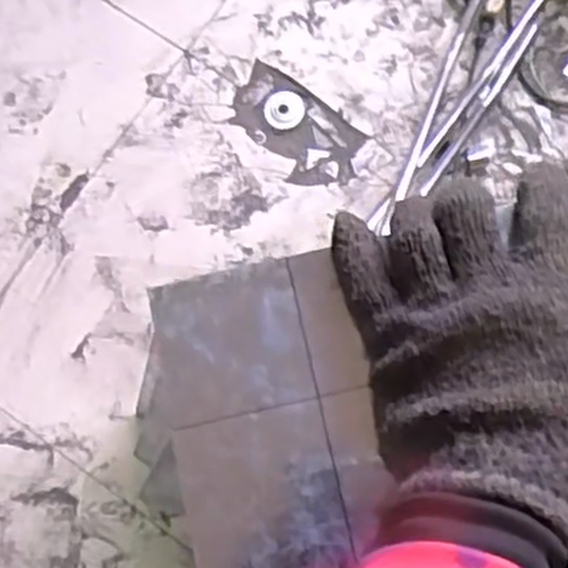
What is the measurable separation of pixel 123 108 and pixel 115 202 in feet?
0.479

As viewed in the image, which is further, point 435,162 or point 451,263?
point 435,162

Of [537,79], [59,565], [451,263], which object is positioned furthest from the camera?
[537,79]

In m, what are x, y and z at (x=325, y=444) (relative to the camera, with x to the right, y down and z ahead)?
(0.019, 0.074, 0.379)

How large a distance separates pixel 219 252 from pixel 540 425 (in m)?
0.912

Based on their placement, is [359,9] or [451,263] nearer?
[451,263]

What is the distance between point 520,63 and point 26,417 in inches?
35.30

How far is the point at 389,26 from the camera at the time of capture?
126.3 centimetres

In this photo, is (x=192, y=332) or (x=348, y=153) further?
(x=348, y=153)

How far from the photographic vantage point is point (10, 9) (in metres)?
1.246

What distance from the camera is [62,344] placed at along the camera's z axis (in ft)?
3.864

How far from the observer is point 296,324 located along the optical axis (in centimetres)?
39.2

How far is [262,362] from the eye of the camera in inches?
15.22

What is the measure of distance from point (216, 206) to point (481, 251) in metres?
0.883

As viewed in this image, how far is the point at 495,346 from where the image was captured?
34.0cm

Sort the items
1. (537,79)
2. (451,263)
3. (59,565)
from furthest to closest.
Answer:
(537,79), (59,565), (451,263)

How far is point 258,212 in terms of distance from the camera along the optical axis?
3.991 feet

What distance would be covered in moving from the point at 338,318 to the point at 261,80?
91.5 cm

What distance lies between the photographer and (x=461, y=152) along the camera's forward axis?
1220 millimetres

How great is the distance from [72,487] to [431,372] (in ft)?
3.001

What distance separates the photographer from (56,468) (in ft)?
3.768

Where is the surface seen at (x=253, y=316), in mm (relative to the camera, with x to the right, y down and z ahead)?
(-14, 16, 391)

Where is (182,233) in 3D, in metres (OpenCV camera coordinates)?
(-0.150, -0.074, 1.212)
